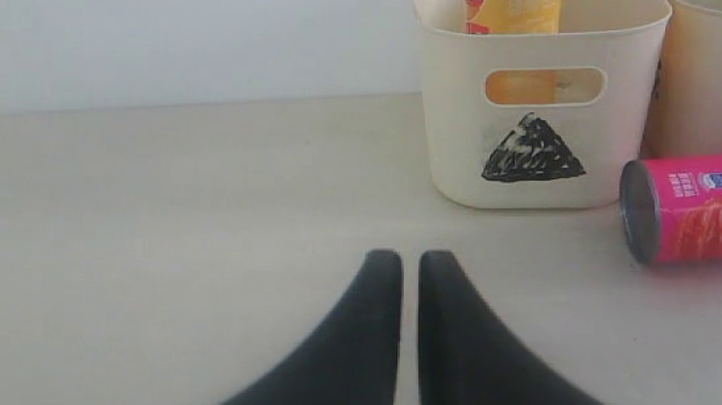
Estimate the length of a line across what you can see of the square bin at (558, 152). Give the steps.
Physical size ≈ 15.9 cm
Edge pixels: (422, 87), (654, 74)
Size in the image = √((654 - 422)² + (87 - 74)²) = 232 px
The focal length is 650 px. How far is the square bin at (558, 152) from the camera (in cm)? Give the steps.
Distance from the camera = focal length × physical size / size in the image = 650 × 15.9 / 232 = 44.5 cm
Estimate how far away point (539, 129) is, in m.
0.447
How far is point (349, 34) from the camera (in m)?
0.662
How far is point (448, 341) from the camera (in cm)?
8.1
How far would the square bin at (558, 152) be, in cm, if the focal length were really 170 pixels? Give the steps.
Distance from the camera = focal length × physical size / size in the image = 170 × 15.9 / 232 = 11.7 cm
